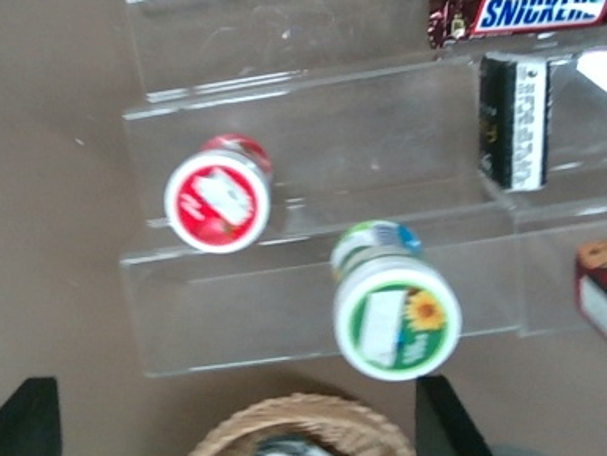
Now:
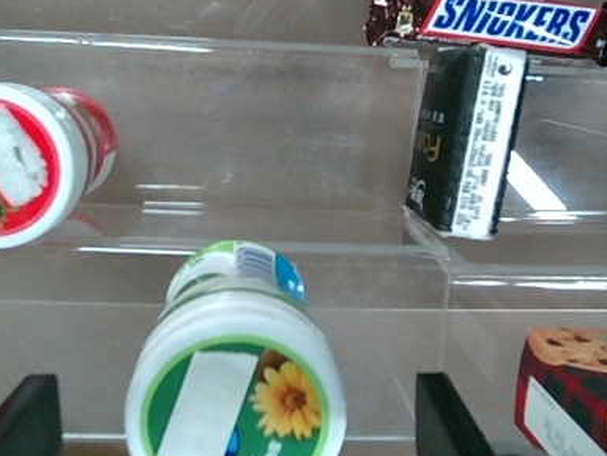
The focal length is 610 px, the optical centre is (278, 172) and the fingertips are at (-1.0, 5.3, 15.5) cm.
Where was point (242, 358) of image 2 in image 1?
[394, 293]
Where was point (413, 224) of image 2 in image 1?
[487, 183]
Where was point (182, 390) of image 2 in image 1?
[365, 314]
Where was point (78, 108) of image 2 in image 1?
[245, 149]
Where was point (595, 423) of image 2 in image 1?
out of view
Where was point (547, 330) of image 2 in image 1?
[592, 243]
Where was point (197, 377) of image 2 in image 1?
[372, 307]
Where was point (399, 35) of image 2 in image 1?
[455, 38]
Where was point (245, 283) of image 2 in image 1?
[385, 250]
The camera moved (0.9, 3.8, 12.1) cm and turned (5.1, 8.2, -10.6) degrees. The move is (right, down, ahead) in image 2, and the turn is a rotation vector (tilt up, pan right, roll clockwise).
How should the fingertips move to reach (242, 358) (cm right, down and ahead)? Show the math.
Same point in image 1: (394, 293)
Lens distortion: small
Without the rotation = (394, 293) rotated by (-5.1, -8.2, 10.6) degrees = (278, 360)
Parallax in x = 278 - 242 = 36 px
Pixels from centre = 278 - 278 = 0 px
Depth = (focal length * move right - pixels from centre * move ahead) / parallax = (610 * 0.9 - 0 * 12.1) / 36 = (549 - 0) / 36 = 549 / 36 = 15.2 cm
Right of the camera = (x - centre x) * depth / focal length = (242 - 278) * 15.2 / 610 = -0.9 cm
Down from the camera = (y - centre y) * depth / focal length = (358 - 172) * 15.2 / 610 = 4.6 cm
From the fingertips = (right, down, depth) - fingertips = (-0.9, 4.6, 15.2) - (-1.0, 5.3, 15.5) = (0.1, -0.7, -0.3) cm
Between the fingers? yes
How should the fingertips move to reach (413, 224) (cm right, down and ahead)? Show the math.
Same point in image 1: (487, 183)
Lens distortion: small
Without the rotation = (487, 183) rotated by (-5.1, -8.2, 10.6) degrees = (385, 265)
Parallax in y = 265 - 224 = 41 px
Pixels from centre = 265 - 172 = 93 px
Depth = (focal length * move down - pixels from centre * move ahead) / parallax = (610 * 3.8 - 93 * 12.1) / 41 = (2318 - 1125.3) / 41 = 1192.7 / 41 = 29.1 cm
Right of the camera = (x - centre x) * depth / focal length = (413 - 278) * 29.1 / 610 = 6.4 cm
Down from the camera = (y - centre y) * depth / focal length = (224 - 172) * 29.1 / 610 = 2.5 cm
From the fingertips = (right, down, depth) - fingertips = (6.4, 2.5, 29.1) - (-1.0, 5.3, 15.5) = (7.4, -2.8, 13.6) cm
Between the fingers? no
